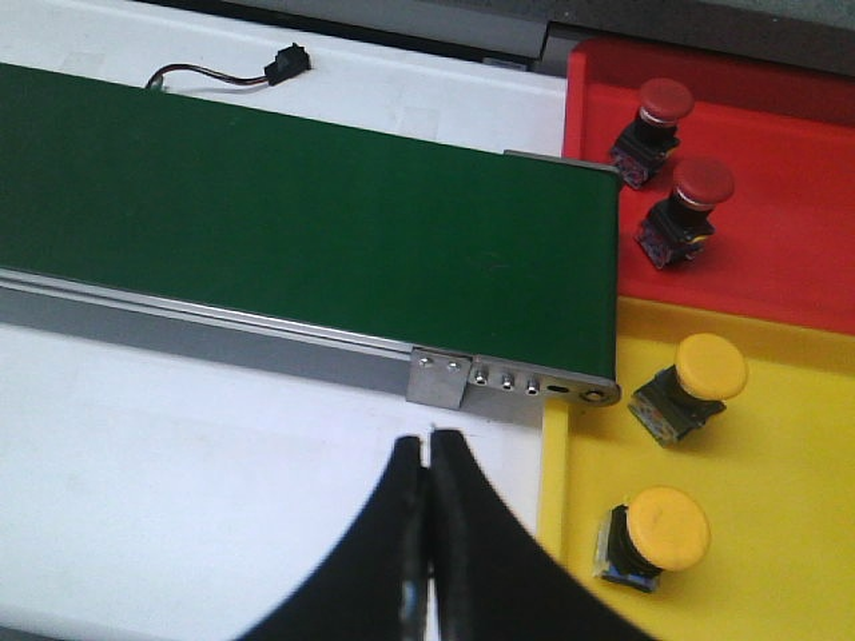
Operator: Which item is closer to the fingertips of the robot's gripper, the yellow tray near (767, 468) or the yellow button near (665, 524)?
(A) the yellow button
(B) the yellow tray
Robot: (A)
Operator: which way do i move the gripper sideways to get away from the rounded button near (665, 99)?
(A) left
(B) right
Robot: (A)
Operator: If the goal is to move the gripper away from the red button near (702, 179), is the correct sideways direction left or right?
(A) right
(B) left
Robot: (B)
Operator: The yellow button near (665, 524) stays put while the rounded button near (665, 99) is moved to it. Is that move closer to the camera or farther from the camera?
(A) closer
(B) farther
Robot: (A)
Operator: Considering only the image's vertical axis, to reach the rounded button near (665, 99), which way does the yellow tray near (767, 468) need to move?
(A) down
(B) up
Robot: (B)
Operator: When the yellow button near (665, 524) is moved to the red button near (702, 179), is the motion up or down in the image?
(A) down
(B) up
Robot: (B)
